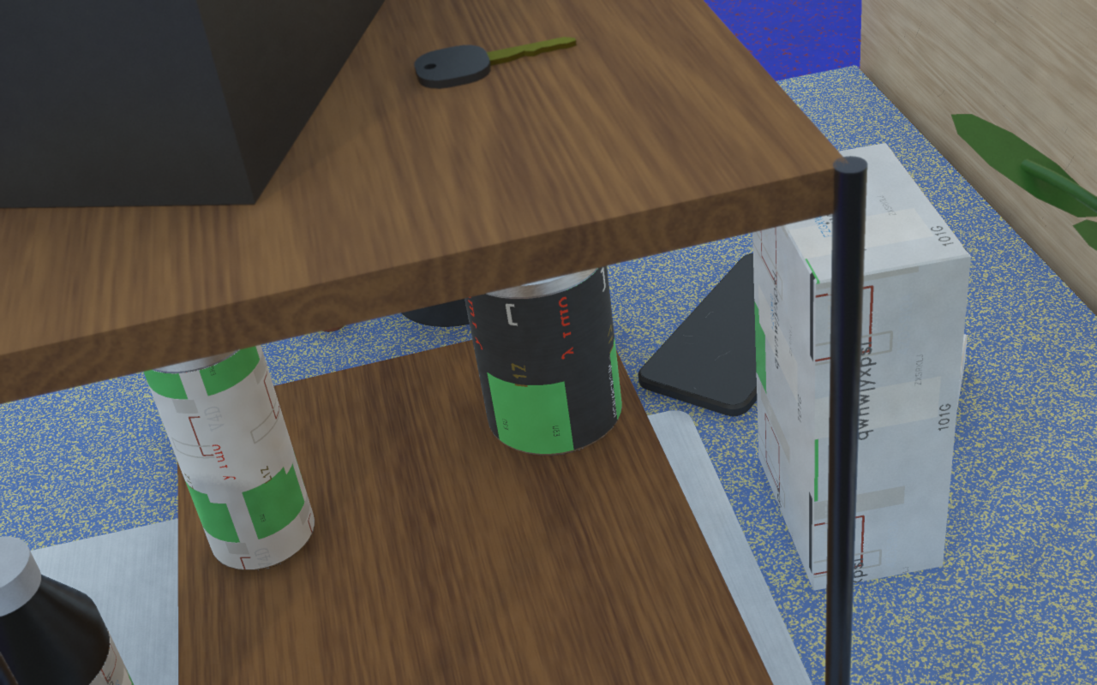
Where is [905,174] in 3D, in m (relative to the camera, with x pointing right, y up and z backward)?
(0.155, 0.073, -0.570)

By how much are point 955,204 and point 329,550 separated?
47.5 centimetres

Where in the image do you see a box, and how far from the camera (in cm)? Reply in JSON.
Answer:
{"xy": [892, 374], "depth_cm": 54.8}

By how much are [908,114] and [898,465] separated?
0.481 m

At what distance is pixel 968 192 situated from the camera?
0.880m

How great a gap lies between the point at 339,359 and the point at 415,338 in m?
0.048

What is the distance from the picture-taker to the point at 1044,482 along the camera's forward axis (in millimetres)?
659

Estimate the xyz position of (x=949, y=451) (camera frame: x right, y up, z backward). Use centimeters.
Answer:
(17.6, -4.8, -57.9)

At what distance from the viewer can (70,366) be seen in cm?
32.1

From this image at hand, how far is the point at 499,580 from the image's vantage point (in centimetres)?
63.0

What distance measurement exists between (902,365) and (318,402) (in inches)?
13.83

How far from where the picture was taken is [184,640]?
24.54 inches

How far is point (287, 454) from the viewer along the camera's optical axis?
63.3 cm

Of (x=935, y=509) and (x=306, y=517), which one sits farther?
(x=306, y=517)

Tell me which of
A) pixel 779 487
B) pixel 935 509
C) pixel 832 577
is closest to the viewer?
pixel 832 577

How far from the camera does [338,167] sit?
370 mm

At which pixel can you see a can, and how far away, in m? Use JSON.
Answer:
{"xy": [548, 362], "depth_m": 0.655}

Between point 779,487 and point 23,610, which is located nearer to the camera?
point 23,610

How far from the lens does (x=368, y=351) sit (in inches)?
32.08
